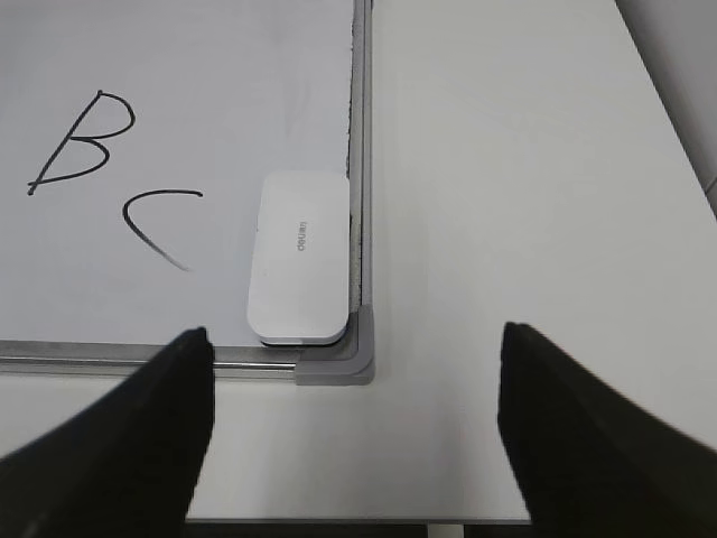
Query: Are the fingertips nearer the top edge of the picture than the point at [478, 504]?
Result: Yes.
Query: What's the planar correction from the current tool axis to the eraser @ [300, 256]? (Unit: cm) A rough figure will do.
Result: Left: 3 cm / down: 8 cm.
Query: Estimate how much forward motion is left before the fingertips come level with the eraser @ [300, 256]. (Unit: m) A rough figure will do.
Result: 0.22 m.
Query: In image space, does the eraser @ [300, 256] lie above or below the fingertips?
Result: Above.
